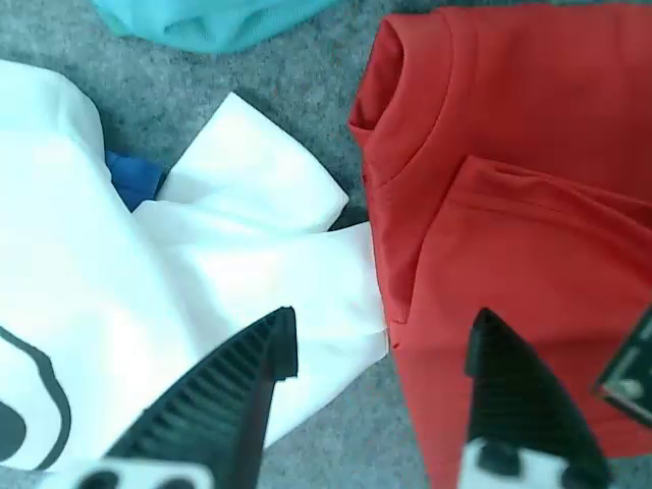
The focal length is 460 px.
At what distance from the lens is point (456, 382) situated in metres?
0.188

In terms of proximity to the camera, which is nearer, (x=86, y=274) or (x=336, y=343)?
(x=86, y=274)

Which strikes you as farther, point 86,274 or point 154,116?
point 154,116

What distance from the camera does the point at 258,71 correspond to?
190 millimetres

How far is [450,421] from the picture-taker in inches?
7.72

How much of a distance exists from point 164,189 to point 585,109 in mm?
164

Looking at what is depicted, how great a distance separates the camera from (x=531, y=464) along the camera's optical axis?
76mm

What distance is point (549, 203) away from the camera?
0.173m

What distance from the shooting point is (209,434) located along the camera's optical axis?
3.36 inches

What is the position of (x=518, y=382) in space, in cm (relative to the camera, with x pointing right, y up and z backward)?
(4.1, -2.9, -9.8)

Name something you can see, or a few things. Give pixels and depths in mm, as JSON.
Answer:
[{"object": "white shirt", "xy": [122, 285], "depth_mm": 148}, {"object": "red shirt", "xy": [509, 153], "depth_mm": 171}]

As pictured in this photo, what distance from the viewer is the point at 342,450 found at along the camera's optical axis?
0.708 feet

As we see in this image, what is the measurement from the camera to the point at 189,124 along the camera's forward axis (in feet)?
0.637

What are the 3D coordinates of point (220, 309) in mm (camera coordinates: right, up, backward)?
(-39, -23, -171)

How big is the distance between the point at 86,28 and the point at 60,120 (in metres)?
0.051

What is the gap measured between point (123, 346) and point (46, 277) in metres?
0.032

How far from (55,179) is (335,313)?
109 mm
